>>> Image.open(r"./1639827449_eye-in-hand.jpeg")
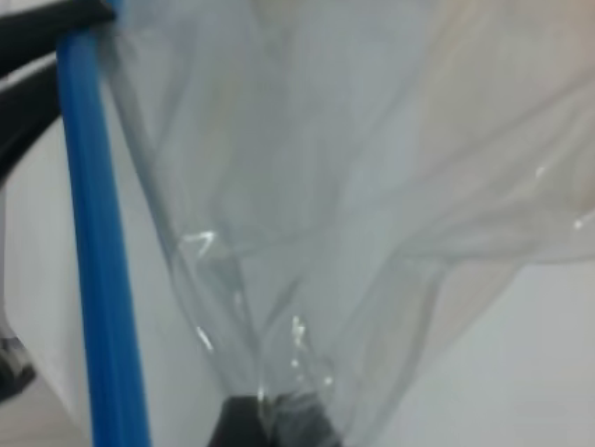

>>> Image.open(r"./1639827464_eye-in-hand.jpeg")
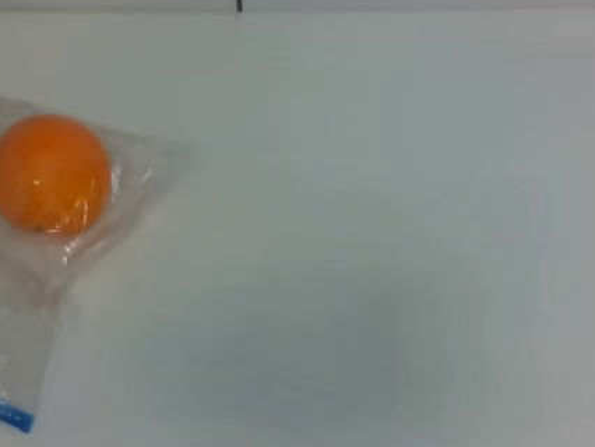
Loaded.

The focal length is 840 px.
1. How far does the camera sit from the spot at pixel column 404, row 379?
Depth: 18.1 inches.
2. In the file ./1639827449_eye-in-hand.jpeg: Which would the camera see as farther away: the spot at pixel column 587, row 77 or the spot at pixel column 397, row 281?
The spot at pixel column 397, row 281 is further away.
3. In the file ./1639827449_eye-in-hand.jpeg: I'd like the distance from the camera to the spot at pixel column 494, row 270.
The spot at pixel column 494, row 270 sits about 11.5 inches away.
